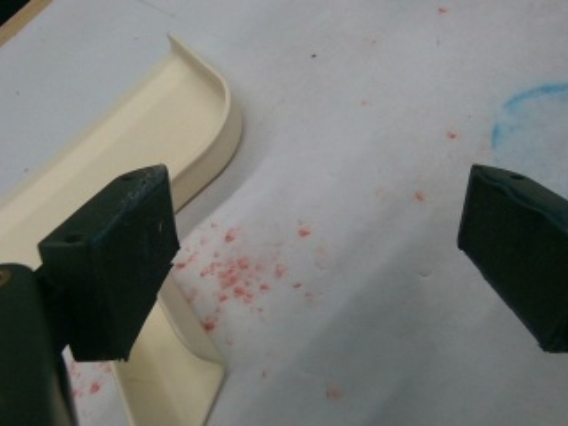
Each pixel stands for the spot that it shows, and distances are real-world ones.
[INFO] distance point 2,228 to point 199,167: 0.132 m.
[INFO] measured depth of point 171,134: 0.202 m.
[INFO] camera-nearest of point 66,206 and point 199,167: Point 199,167.
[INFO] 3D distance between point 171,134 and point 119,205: 0.128 m.
